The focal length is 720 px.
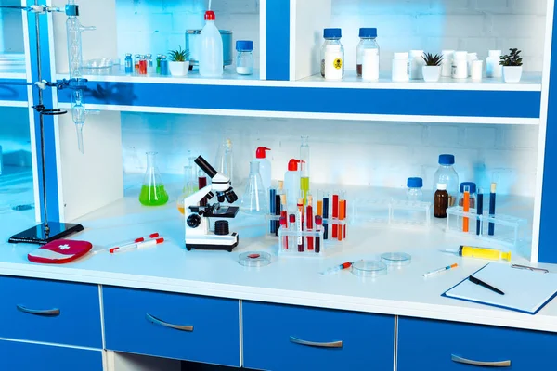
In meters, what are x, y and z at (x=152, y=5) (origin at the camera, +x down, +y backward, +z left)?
(-0.66, -2.62, 0.46)

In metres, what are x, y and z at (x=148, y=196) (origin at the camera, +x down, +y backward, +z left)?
(0.04, -2.43, 0.44)

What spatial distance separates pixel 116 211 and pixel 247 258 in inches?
27.2

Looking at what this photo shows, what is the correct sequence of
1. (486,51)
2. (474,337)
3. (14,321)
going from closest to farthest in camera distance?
(474,337)
(14,321)
(486,51)

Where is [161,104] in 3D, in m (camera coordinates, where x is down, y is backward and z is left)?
(-0.24, -2.11, 0.34)

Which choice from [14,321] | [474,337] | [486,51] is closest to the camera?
[474,337]

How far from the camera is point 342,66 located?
6.64ft

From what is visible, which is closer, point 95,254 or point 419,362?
point 419,362

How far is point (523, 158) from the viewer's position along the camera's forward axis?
2400mm

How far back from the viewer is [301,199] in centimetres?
198

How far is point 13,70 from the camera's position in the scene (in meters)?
2.30

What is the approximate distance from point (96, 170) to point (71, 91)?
33 cm

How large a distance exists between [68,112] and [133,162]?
63 cm

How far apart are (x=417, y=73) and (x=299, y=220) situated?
22.1 inches

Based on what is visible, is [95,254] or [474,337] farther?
[95,254]

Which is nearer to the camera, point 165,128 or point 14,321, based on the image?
point 14,321

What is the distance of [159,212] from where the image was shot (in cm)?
235

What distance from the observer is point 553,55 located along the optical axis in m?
1.75

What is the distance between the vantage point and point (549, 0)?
1725 millimetres

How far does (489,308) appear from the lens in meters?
1.59

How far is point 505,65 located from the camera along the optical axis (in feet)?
6.25

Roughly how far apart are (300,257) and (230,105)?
0.48 metres

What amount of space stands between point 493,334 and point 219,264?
70cm
